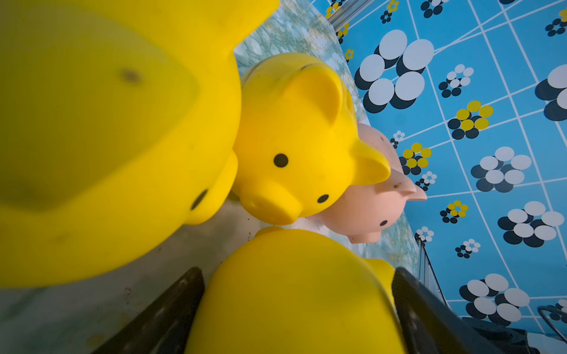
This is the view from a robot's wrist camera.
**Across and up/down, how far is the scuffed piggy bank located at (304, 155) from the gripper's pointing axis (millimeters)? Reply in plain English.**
To center the scuffed piggy bank located at (304, 155) on the tool axis, the gripper moves 6mm right and 45mm up.

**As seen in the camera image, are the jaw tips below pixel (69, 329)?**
No.

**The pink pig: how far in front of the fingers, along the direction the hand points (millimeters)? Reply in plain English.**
The fingertips would draw even with the pink pig after a forward move of 75mm.

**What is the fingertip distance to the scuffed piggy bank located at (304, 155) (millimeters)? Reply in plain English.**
Right now, the scuffed piggy bank located at (304, 155) is 58mm from the gripper tips.

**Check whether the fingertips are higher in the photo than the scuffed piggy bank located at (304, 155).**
No.

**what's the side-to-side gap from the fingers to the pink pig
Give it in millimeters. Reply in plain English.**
Relative to the jaws, the side-to-side position of the pink pig is 64mm right.

